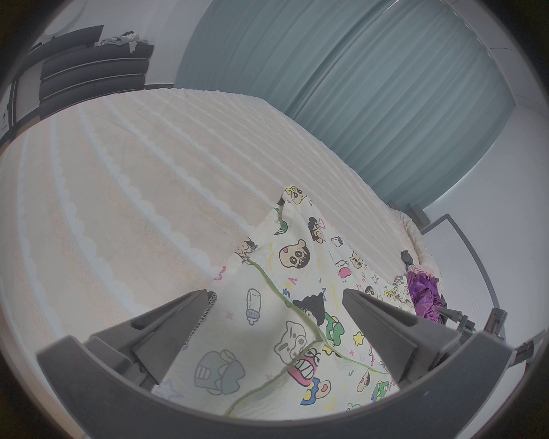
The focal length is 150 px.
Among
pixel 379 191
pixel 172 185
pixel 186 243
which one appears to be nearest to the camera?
pixel 186 243

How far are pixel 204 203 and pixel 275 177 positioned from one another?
7.11 inches

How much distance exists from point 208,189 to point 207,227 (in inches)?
2.51

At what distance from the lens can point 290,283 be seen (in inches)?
7.11

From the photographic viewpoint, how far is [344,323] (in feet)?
0.589

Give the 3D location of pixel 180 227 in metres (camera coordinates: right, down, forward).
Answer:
(-0.104, 0.009, 0.151)

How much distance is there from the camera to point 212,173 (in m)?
0.226

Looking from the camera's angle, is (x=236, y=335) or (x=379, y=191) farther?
(x=379, y=191)

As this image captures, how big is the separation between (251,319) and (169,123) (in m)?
0.379

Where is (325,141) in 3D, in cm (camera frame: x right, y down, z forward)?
(48.4, -72.2, 123.8)

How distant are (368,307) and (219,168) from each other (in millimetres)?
266

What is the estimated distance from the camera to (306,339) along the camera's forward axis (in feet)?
0.472

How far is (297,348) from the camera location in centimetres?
13.2

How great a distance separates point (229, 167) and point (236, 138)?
0.138 meters

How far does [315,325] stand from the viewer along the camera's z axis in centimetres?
14.9

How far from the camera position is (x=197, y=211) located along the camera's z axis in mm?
174

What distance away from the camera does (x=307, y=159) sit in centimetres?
52.8

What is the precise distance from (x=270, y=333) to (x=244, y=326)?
3.0 centimetres

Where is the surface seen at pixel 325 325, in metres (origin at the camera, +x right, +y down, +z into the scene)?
(0.069, 0.141, 0.165)

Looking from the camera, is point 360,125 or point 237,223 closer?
point 237,223

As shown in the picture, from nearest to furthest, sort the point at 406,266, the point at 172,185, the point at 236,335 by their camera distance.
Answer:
the point at 236,335 → the point at 172,185 → the point at 406,266

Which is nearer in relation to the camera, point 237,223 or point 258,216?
point 237,223

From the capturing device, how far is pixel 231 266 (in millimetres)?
157
